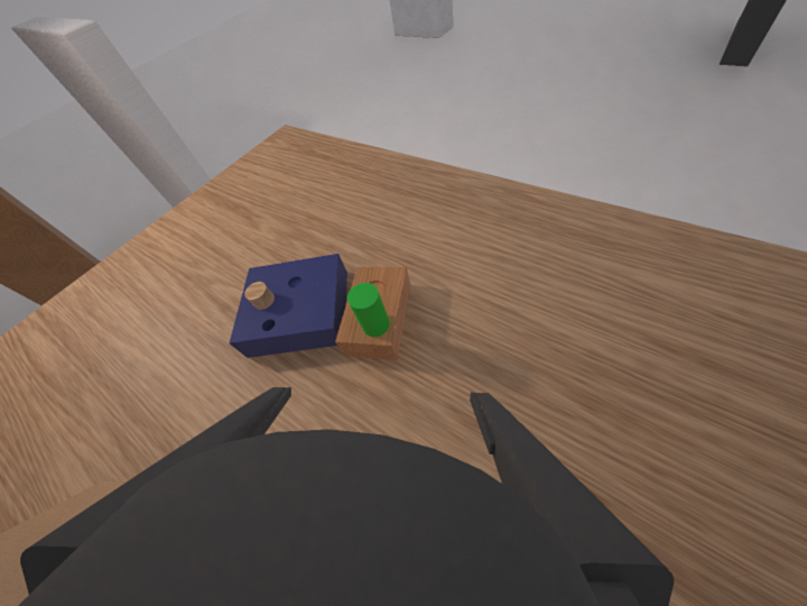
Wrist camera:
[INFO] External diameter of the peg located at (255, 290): 3 cm
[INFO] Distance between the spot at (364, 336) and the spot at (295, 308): 10 cm
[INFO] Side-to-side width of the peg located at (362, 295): 3 cm
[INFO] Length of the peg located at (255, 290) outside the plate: 2 cm
